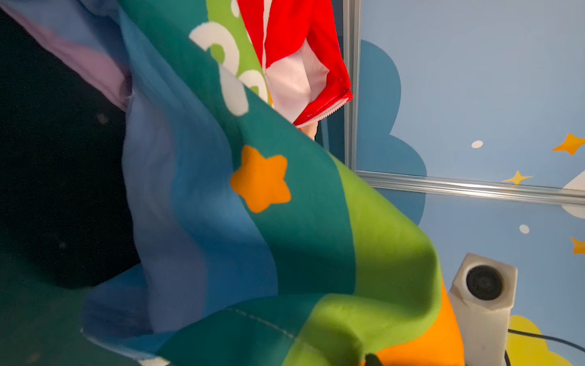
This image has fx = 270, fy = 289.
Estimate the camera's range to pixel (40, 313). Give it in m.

About 0.123 metres.

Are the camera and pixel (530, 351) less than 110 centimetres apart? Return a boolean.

True

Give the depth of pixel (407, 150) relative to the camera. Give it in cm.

About 74.2 centimetres.

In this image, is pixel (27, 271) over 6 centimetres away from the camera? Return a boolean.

True

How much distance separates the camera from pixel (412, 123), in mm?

About 670 millimetres.

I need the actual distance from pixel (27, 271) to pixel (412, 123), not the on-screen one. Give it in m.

About 0.709 metres.

